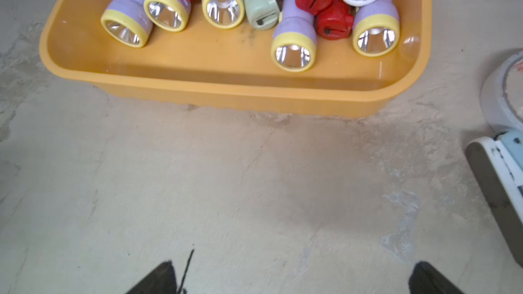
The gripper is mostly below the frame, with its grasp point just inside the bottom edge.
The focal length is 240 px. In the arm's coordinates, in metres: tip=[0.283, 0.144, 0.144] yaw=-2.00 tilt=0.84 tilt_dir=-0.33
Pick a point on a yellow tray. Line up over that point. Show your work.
Yellow tray: pixel (206, 65)
Going straight down, the gripper lands at: (311, 260)
Error right in the image ≈ -0.120 m
Error up in the image ≈ 0.196 m
Image right, in the arm's axes = (cos(yaw), sin(yaw)) = (cos(-2.00), sin(-2.00)) = (-0.416, -0.909)
Image up, in the arm's axes = (-sin(yaw), cos(yaw)) = (0.909, -0.416)
Move = error right · image right + error up · image up = -0.120 · (-0.416, -0.909) + 0.196 · (0.909, -0.416) = (0.228, 0.028) m
New position = tip + move = (0.283, 0.144) + (0.228, 0.028) = (0.511, 0.172) m
Distance to move = √(0.228² + 0.028²) = 0.230 m
Lined up before moving (within 0.02 m)? 0.230 ≥ 0.02, so no
